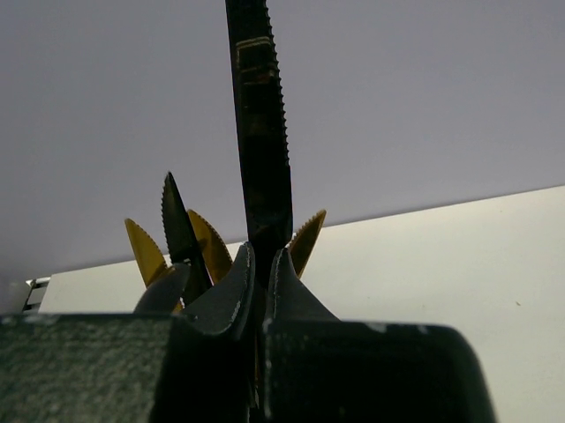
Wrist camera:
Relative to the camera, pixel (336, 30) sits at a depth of 280 mm.
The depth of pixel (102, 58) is 266 mm.
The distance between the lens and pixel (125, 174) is 338 mm.
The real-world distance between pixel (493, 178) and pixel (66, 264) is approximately 526 mm.
